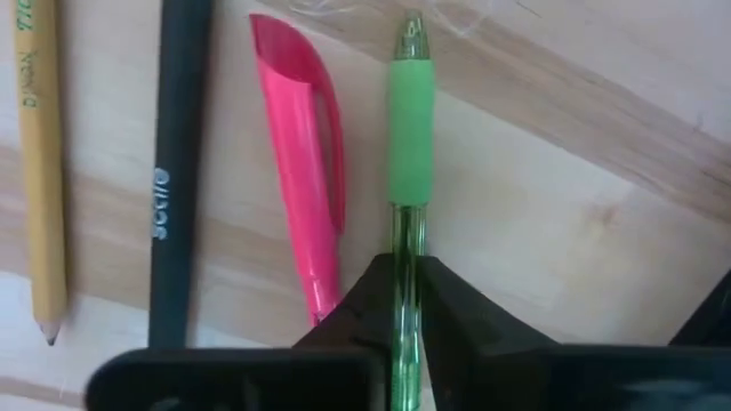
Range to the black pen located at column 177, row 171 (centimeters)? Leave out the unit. 8.7
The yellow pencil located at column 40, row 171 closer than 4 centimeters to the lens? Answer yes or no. no
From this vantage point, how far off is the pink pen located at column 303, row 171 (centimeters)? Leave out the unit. 8.7
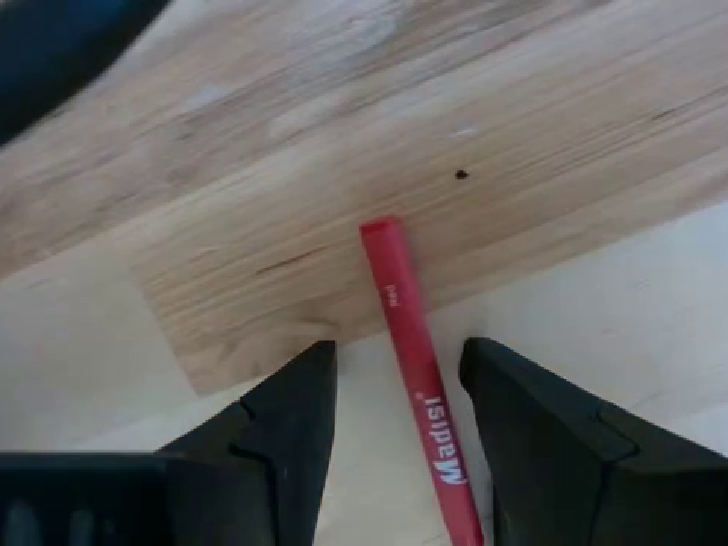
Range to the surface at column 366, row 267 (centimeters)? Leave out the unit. 9.5
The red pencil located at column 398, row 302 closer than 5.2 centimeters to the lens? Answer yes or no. no
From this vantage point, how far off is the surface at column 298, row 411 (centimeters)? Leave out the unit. 7.2
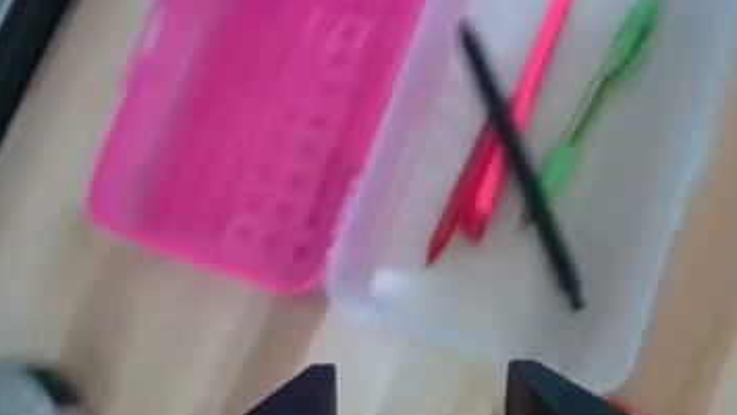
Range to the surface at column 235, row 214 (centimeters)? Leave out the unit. 34.9
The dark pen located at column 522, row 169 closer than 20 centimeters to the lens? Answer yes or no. no
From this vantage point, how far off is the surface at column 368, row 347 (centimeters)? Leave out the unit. 31.8
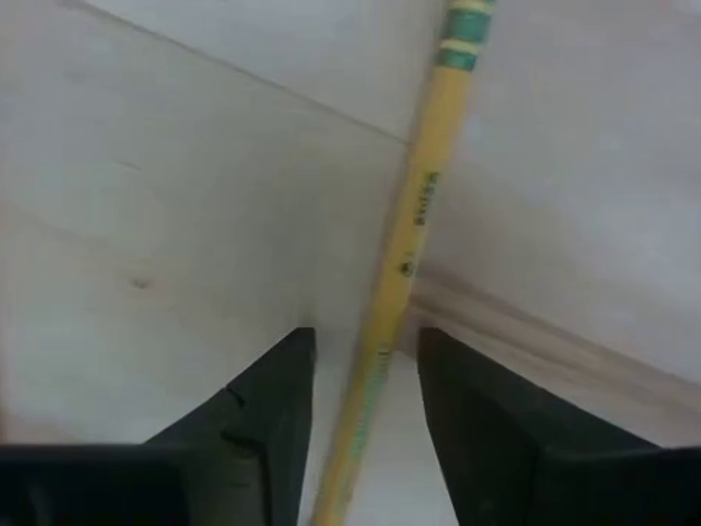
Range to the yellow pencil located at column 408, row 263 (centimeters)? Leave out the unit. 10.6
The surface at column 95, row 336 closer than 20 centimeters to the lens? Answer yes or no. yes
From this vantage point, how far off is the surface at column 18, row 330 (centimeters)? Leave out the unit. 10.3
